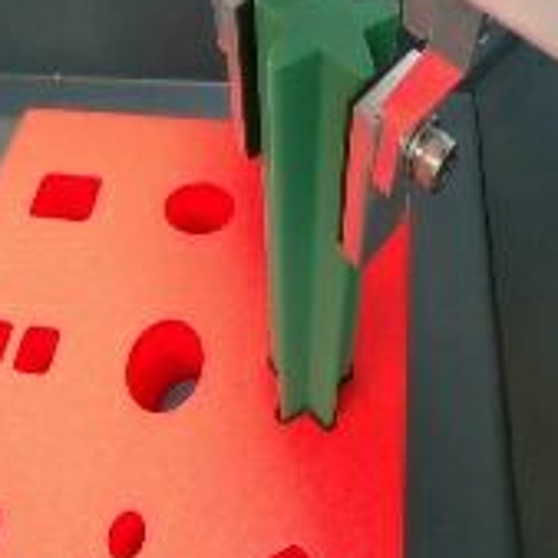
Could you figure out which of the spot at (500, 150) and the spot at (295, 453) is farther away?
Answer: The spot at (500, 150).
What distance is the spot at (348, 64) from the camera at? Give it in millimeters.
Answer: About 113 mm.
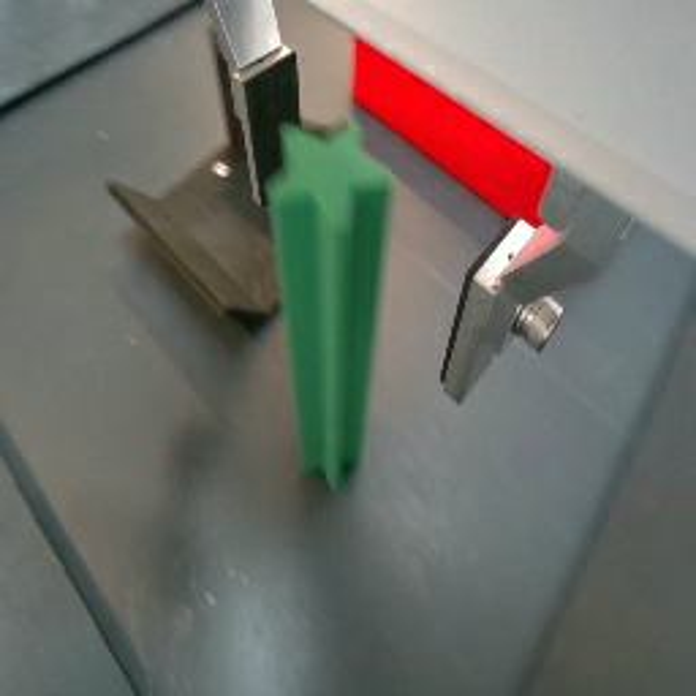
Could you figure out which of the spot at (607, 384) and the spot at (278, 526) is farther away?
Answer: The spot at (607, 384).
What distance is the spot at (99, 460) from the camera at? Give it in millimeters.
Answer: About 240 mm.
